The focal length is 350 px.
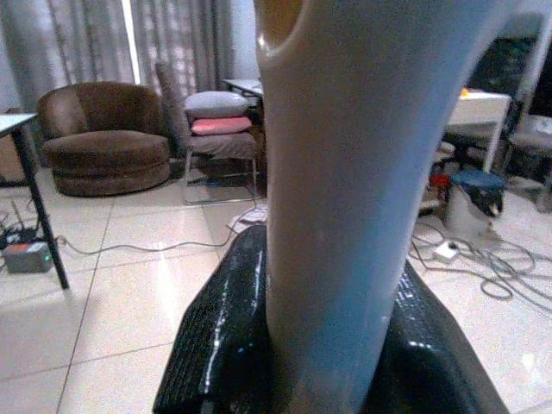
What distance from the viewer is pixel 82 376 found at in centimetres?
98.6

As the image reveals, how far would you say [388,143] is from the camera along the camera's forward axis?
5.9 centimetres

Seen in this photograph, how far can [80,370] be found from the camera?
100.2 centimetres

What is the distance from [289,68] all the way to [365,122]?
0.052 ft

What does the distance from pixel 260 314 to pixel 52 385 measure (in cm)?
118.6

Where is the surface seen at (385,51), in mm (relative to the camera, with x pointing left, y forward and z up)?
(-14, 47, 21)

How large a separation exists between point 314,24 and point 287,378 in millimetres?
55

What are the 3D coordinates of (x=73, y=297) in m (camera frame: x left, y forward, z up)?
(0.743, 1.272, -0.327)

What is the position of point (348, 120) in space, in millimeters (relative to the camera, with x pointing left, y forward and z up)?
(-12, 59, 15)

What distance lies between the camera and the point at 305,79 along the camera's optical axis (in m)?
0.058

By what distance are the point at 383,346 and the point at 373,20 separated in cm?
4.9

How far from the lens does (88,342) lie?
3.576 ft

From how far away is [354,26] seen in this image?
0.045m

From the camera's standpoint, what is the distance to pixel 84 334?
1122 millimetres

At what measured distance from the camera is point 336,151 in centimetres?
6.1

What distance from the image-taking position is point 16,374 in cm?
99.0
